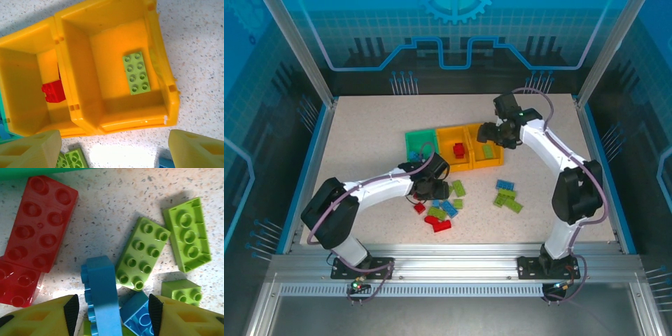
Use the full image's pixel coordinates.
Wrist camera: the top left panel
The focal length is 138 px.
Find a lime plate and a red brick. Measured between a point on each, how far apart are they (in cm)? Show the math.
Lime plate: at (136, 73), depth ≈ 21.5 cm
Red brick: at (54, 91), depth ≈ 19.7 cm
Offset across the image ≈ 12.4 cm
Depth offset = 21.5 - 19.7 = 1.8 cm
Straight-line distance = sqrt(offset across the image^2 + depth offset^2) = sqrt(12.4^2 + 1.8^2) = 12.5 cm
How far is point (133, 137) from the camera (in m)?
0.24
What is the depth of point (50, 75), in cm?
26.9
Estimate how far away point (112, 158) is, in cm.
24.9
